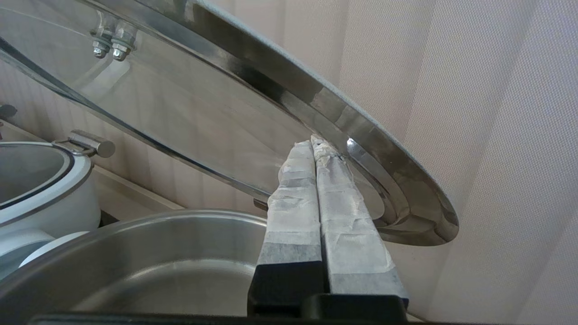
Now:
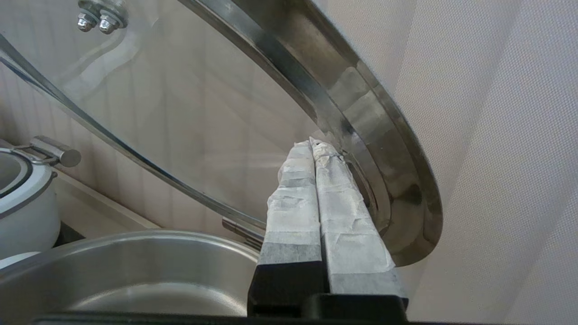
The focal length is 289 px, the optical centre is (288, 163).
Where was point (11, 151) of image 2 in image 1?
[53, 145]
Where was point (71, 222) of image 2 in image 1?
[106, 208]
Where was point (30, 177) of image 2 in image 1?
[73, 167]
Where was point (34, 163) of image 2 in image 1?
[75, 154]
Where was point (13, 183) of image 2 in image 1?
[59, 172]
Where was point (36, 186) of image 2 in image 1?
[79, 174]
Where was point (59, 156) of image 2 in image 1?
[96, 147]
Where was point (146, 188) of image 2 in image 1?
[176, 175]
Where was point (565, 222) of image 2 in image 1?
out of view
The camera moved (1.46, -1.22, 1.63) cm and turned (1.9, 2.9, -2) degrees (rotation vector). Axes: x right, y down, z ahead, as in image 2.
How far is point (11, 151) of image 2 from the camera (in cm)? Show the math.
Match in image 1: (53, 145)
Lens distortion: small
Without the rotation = (53, 145) rotated by (-1.9, -2.9, 2) degrees = (29, 145)
Shift in x = 29 − 11 = 18 px
Pixels from centre = 29 − 288 = -259 px
Depth = (focal length × move right − pixels from centre × move ahead) / shift = (289 × 1.46 − (-259) × 1.63) / 18 = (421.94 − (-422.17)) / 18 = 844.11 / 18 = 46.9 cm
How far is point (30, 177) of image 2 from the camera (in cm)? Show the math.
Match in image 1: (73, 167)
Lens distortion: small
Without the rotation = (73, 167) rotated by (-1.9, -2.9, 2) degrees = (49, 169)
Shift in x = 49 − 30 = 19 px
Pixels from centre = 49 − 288 = -239 px
Depth = (focal length × move right − pixels from centre × move ahead) / shift = (289 × 1.46 − (-239) × 1.63) / 19 = (421.94 − (-389.57)) / 19 = 811.51 / 19 = 42.7 cm
